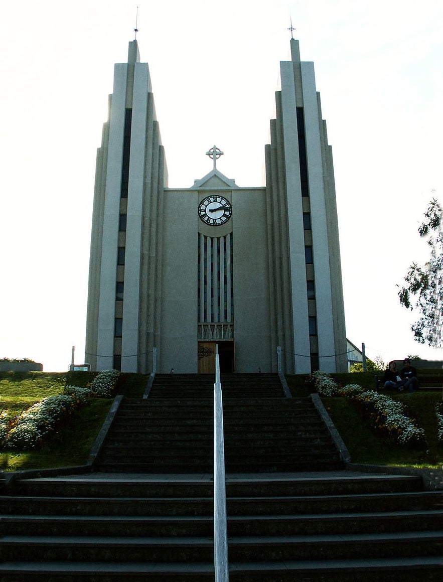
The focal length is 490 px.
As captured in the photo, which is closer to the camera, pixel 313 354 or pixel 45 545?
pixel 45 545

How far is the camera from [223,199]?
26422 millimetres

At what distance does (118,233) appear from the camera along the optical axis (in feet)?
79.7

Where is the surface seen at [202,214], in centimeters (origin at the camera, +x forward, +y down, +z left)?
(2617, -405, 101)

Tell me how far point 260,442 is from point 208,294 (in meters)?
15.0

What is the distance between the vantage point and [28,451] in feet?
32.1

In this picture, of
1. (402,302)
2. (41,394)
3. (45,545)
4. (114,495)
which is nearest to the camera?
(45,545)

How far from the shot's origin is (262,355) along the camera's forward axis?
2409 centimetres

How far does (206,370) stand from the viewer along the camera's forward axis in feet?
78.4

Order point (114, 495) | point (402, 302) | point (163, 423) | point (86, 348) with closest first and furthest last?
point (114, 495) → point (163, 423) → point (402, 302) → point (86, 348)

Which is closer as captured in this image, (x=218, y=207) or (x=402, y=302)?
(x=402, y=302)

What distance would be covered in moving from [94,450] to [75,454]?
37 centimetres

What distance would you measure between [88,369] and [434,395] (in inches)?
573

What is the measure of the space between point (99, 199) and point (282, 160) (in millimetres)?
9605

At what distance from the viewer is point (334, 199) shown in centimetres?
2597

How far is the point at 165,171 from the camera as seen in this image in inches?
1141

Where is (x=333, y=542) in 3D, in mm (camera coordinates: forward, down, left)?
(5168, 2631, -1170)

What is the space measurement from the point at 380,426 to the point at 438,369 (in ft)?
27.7

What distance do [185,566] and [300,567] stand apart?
1146mm

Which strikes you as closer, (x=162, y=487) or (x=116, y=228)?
(x=162, y=487)

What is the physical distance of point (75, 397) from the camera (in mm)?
12734

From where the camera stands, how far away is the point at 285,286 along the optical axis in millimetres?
23422

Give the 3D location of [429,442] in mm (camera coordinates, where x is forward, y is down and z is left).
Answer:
(9867, 3021, -4158)
